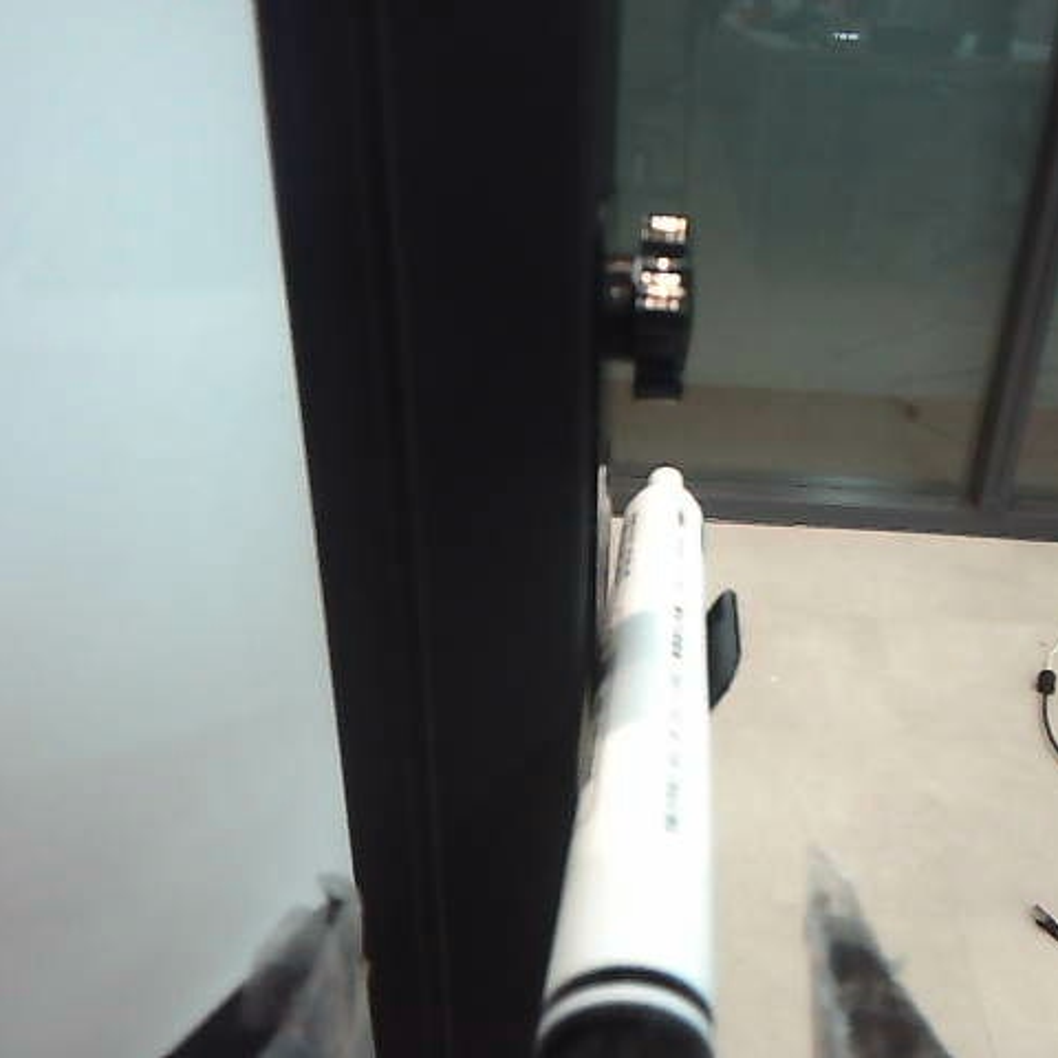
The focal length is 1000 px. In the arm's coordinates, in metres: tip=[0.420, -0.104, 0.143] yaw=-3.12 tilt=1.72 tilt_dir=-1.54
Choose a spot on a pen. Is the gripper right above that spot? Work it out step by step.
Pen: at (642, 770)
Spot straight below the gripper: (584, 915)
Error right in the image: about 0.004 m
Error up in the image: about 0.018 m
Image right, in the arm's axes = (cos(yaw), sin(yaw)) = (cos(-3.12), sin(-3.12)) = (-1.000, -0.022)
Image up, in the arm's axes = (-sin(yaw), cos(yaw)) = (0.022, -1.000)
Move = error right * image right + error up * image up = 0.004 * (-1.000, -0.022) + 0.018 * (0.022, -1.000) = (-0.004, -0.018) m
Target = tip + move = (0.420, -0.104) + (-0.004, -0.018) = (0.416, -0.122) m
Length of the move = sqrt((-0.004)^2 + (-0.018)^2) = 0.018 m
Lined up (within 0.02 m)? 0.018 < 0.02, so yes
